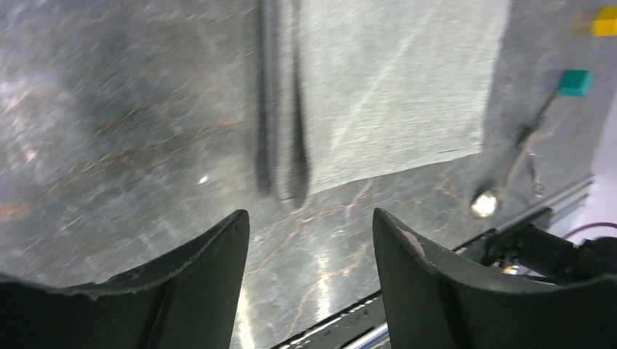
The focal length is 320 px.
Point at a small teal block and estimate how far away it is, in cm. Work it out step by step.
Position in the image: (577, 79)
Opposite edges: (575, 70), (575, 96)
Size in pixels = 96 − 70 = 26 px
Real size ≈ 3.3 cm
Depth = focal length × real size / size in pixels = 320 × 3.3 / 26 = 40.6 cm
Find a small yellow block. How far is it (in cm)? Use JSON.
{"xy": [600, 32], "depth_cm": 41.7}
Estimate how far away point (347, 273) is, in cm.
28.5
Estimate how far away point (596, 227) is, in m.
0.66
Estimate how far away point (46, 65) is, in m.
0.13
